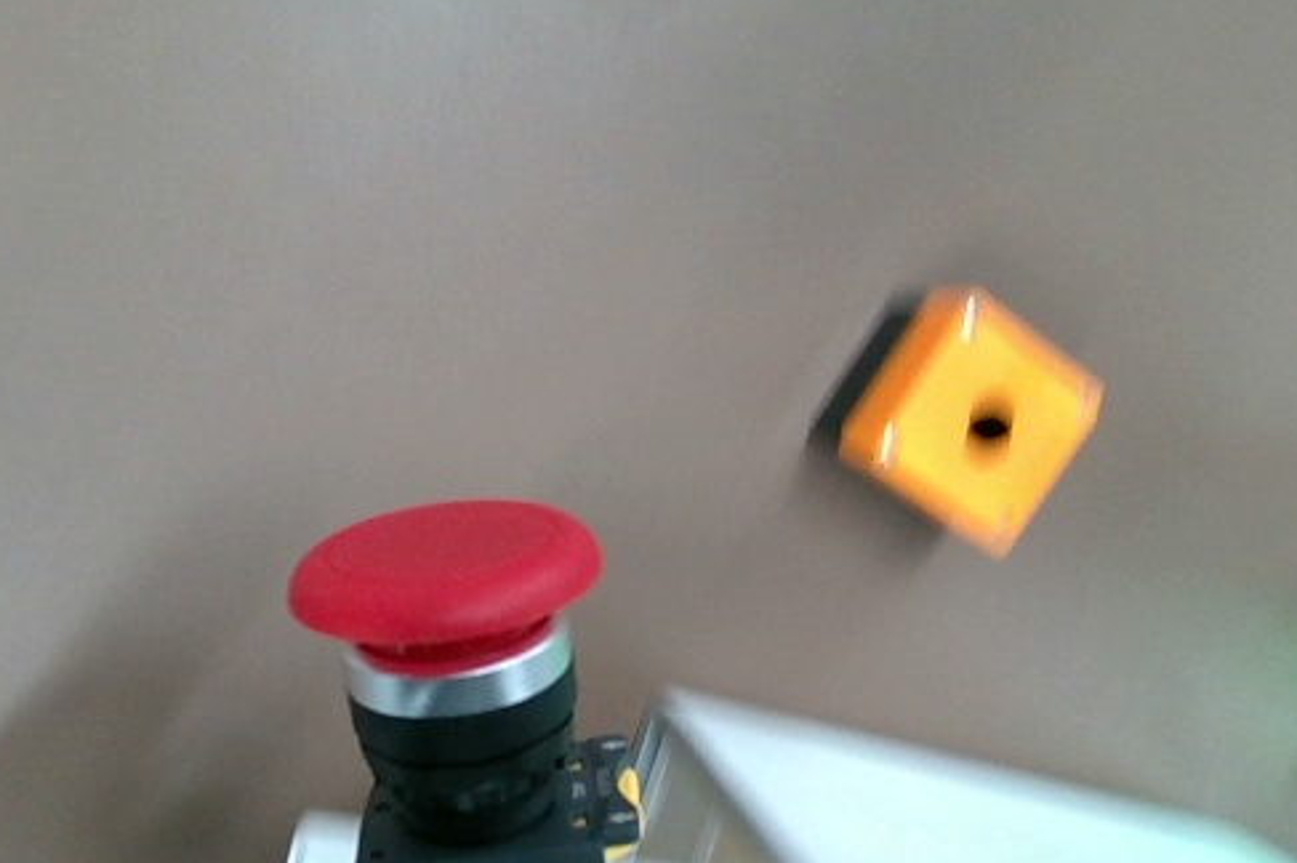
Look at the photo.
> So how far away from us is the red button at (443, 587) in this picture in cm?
12.5 cm
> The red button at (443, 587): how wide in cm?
3.9 cm
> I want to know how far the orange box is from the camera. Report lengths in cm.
40.9 cm
